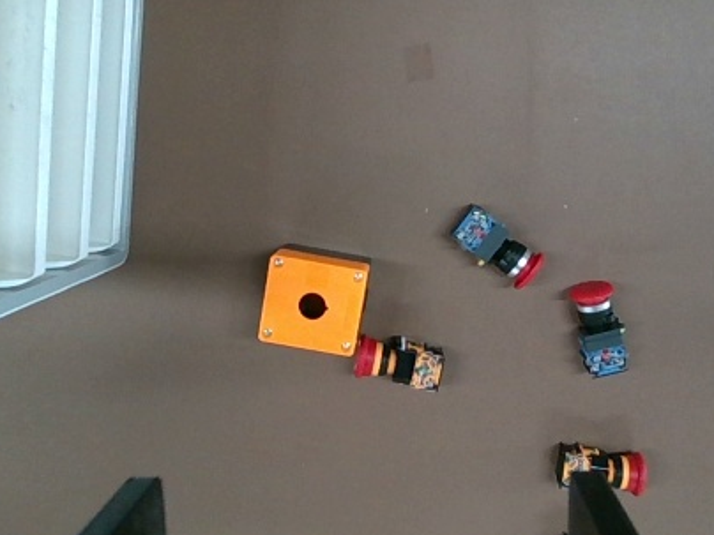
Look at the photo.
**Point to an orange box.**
(x=315, y=304)

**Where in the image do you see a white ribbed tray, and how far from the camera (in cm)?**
(x=4, y=83), 43.0 centimeters

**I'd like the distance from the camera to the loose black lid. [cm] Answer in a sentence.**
I'd need a view that shows the loose black lid, and this one doesn't.

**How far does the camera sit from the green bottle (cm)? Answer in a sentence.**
This photo doesn't show any green bottle.

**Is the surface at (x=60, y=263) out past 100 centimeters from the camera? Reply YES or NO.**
NO

